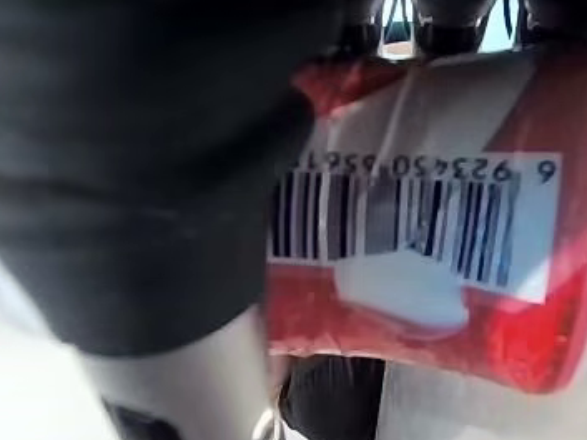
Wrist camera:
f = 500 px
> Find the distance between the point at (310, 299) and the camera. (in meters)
Around 0.095 meters.
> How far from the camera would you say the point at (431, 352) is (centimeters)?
Maybe 8.8 centimeters.
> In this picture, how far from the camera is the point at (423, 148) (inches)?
3.3 inches, roughly.
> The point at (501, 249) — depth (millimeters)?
Depth: 78 millimeters.
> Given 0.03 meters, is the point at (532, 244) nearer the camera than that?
No.
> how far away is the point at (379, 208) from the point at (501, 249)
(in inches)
0.8 inches
